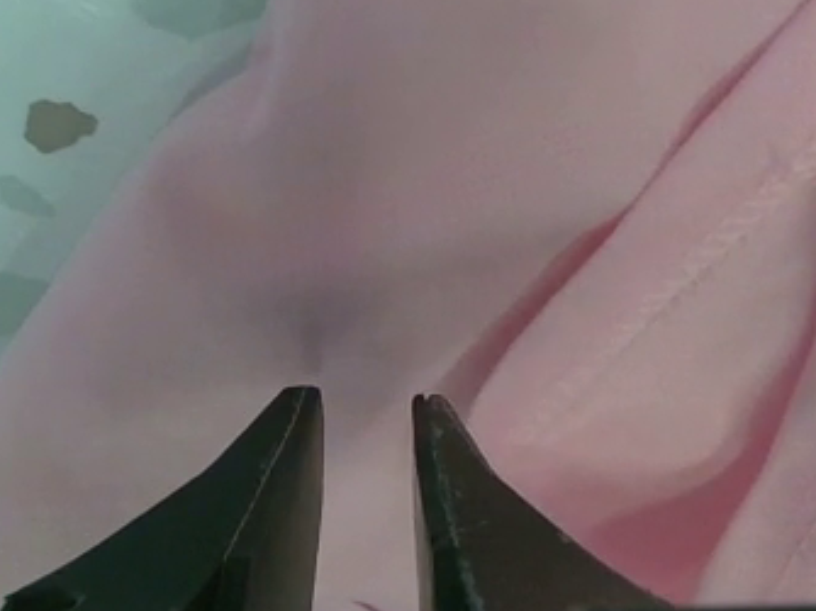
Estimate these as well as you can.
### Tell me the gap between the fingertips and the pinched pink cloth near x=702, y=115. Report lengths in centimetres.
6.8 cm

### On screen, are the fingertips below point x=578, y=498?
no

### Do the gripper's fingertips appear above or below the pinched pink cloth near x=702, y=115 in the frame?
below

